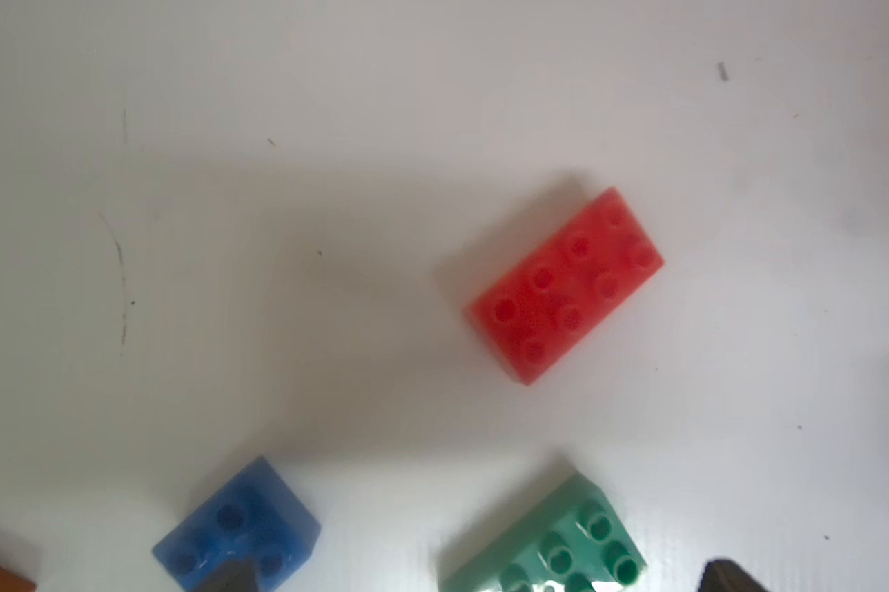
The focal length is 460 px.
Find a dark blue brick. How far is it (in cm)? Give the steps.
Pixel: (254, 522)
Endpoints: (205, 501), (277, 586)
Span in the image = √((277 - 205)² + (586 - 501)²) = 111 px
Physical span ≈ 3.1 cm
Distance from the camera = focal length · physical span / span in the image = 460 · 3.1 / 111 = 12.8 cm
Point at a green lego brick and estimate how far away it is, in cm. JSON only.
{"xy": [562, 562], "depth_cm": 15.0}
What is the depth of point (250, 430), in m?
0.15
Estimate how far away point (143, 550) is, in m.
0.15
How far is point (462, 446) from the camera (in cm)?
16.5
